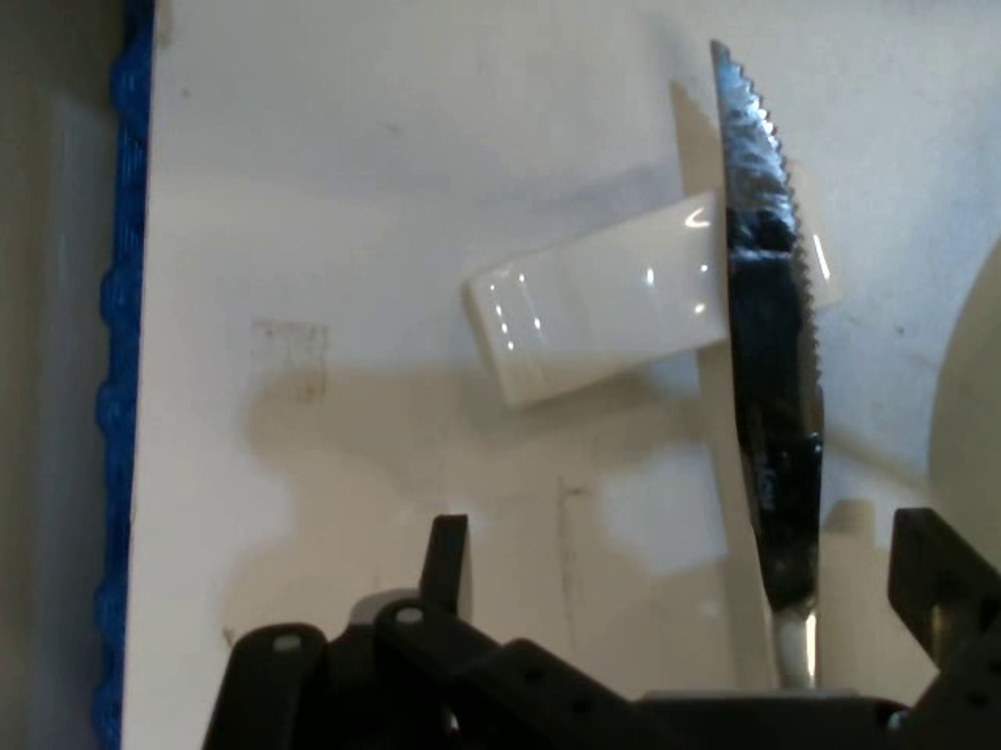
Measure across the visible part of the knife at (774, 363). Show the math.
Actual size ≈ 1.8 cm
Edge pixels: (732, 366), (817, 360)
Size in pixels = √((817 − 732)² + (366 − 360)²) = 85 px
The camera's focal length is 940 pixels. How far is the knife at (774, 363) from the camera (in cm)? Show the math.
Depth = focal length × actual size / size in pixels = 940 × 1.8 / 85 = 19.9 cm
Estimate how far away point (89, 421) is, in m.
0.569
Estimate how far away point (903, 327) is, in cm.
20.8
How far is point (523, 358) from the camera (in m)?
0.202
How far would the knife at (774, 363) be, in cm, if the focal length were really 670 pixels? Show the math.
Depth = focal length × actual size / size in pixels = 670 × 1.8 / 85 = 14.2 cm
